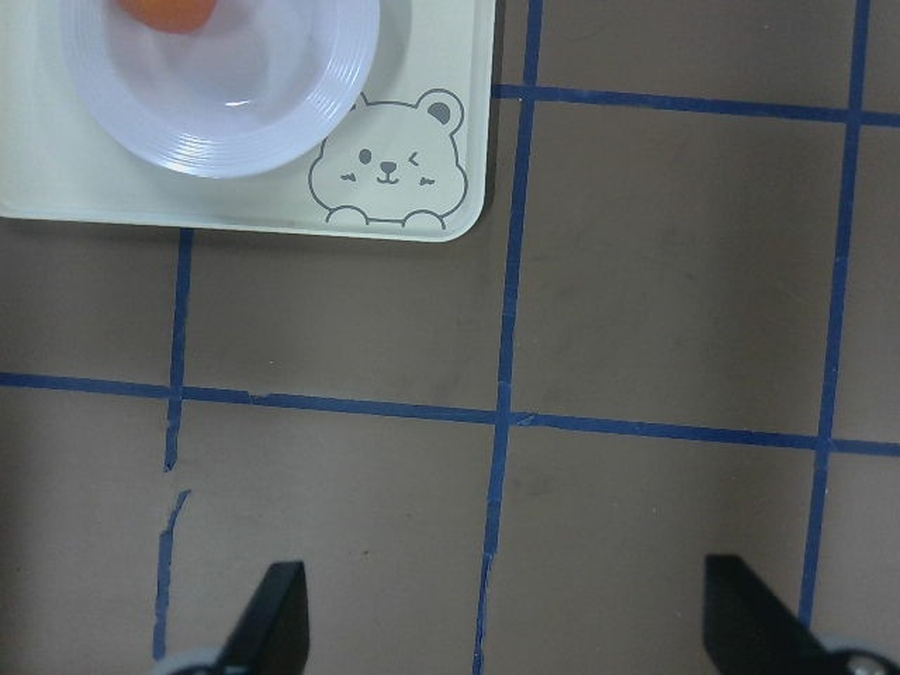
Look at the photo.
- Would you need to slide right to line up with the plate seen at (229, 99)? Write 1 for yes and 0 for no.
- 0
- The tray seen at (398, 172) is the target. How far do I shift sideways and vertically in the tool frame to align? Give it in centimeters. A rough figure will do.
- 5 centimeters to the left; 14 centimeters up
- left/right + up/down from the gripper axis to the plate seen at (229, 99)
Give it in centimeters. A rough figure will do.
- 18 centimeters to the left; 20 centimeters up
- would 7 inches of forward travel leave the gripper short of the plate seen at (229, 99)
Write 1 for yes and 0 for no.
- 1
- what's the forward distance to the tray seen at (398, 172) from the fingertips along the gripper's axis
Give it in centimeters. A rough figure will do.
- 33 centimeters
